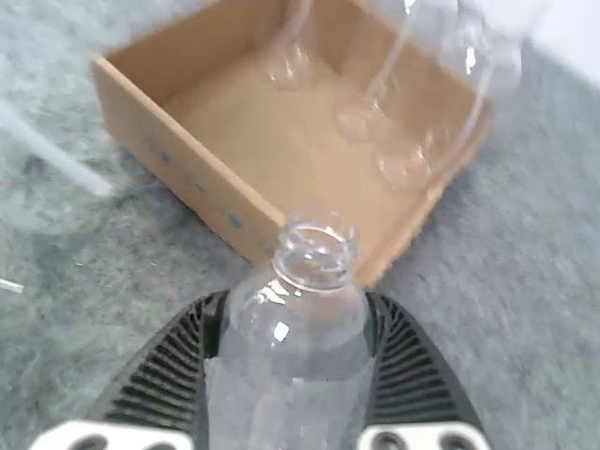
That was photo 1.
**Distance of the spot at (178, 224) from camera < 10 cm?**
Nope.

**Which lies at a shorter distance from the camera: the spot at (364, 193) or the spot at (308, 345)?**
The spot at (308, 345) is closer to the camera.

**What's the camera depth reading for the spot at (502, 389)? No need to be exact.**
Approximately 23 cm.

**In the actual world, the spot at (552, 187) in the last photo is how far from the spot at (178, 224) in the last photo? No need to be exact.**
I get 26 cm.

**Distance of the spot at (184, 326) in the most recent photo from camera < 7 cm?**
Nope.

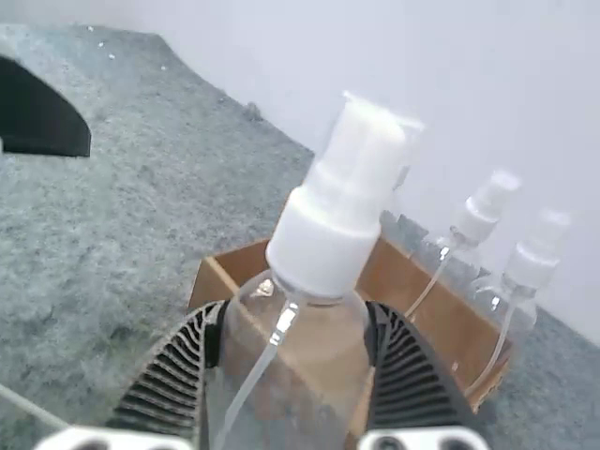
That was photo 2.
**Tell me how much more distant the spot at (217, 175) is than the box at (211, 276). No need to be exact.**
Looks like 19 cm.

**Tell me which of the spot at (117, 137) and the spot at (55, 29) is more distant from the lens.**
I'd go with the spot at (55, 29).

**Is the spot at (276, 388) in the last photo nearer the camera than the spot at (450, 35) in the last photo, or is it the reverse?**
The spot at (276, 388) in the last photo is nearer.

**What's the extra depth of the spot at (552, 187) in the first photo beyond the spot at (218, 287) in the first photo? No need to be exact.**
The spot at (552, 187) in the first photo sits 9 cm further back.

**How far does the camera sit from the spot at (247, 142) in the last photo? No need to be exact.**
Around 52 cm.

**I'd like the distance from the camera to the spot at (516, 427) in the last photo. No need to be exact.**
Estimated at 31 cm.

